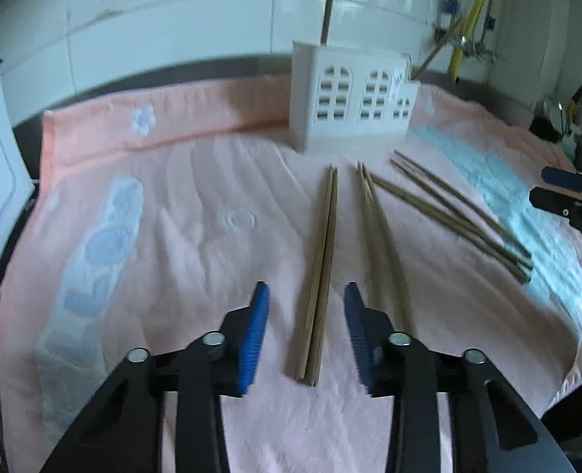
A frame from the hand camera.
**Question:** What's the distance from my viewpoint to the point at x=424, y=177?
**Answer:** 30.1 cm.

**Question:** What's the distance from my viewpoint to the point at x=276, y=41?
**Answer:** 32.6 cm.

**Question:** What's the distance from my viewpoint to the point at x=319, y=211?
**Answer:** 24.3 cm.

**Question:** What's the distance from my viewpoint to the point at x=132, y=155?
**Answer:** 31.5 cm.

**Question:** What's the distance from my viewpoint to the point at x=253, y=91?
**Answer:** 33.6 cm.

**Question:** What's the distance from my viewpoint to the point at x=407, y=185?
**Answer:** 28.3 cm.

